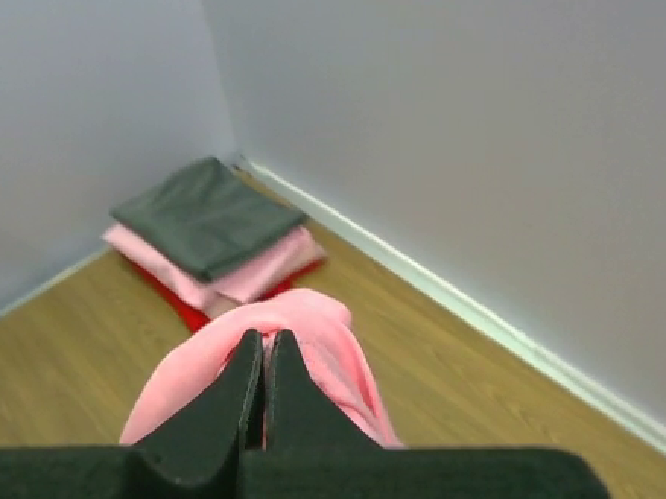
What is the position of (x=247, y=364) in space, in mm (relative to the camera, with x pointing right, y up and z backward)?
(-17, -23, -117)

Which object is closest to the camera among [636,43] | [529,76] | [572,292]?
[636,43]

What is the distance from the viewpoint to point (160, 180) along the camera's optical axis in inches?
41.06

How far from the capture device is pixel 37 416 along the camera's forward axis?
0.750m

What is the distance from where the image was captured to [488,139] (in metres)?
0.653

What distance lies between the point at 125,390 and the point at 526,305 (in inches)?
20.66

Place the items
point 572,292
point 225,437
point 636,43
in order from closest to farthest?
point 225,437 → point 636,43 → point 572,292

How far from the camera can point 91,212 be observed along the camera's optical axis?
0.976 metres

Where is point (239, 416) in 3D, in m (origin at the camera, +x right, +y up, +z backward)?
(-0.014, -0.025, -0.090)

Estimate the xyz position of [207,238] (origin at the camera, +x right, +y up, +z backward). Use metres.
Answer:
(-0.177, 0.016, -0.832)

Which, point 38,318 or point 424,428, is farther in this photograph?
point 38,318

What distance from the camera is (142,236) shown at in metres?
0.860

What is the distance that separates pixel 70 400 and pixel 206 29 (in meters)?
0.608

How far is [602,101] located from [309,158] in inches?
19.86

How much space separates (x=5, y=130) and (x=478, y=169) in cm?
64.3

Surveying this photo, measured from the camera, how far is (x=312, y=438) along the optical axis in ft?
0.263

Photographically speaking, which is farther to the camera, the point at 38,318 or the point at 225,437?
the point at 38,318

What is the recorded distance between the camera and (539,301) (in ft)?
2.378

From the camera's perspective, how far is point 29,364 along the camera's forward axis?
0.810 metres

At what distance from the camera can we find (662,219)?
0.548 meters

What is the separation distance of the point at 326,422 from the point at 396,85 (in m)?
0.669

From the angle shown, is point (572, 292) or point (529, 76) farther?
point (572, 292)

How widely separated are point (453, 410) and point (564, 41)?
16.38 inches
